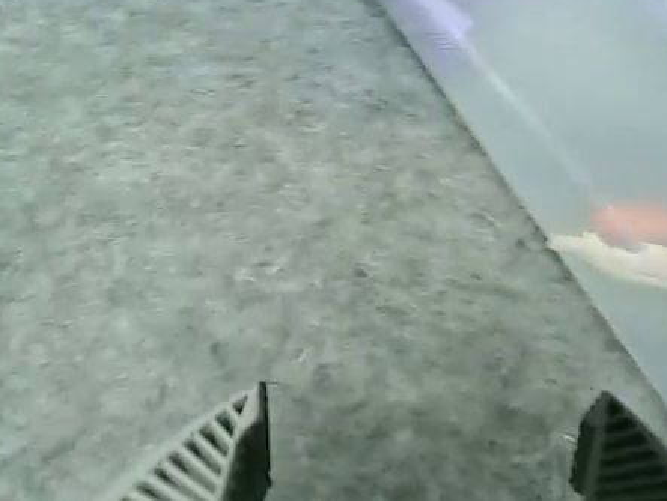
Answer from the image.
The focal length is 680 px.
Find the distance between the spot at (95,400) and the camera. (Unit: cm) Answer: 19.2 centimetres from the camera.
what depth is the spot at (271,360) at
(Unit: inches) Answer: 8.0 inches or so.
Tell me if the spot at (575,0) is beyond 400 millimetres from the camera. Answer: no
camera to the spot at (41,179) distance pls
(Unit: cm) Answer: 23.4 centimetres from the camera.
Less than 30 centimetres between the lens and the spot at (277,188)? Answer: yes
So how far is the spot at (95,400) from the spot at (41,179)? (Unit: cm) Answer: Roughly 8.6 centimetres in a straight line.
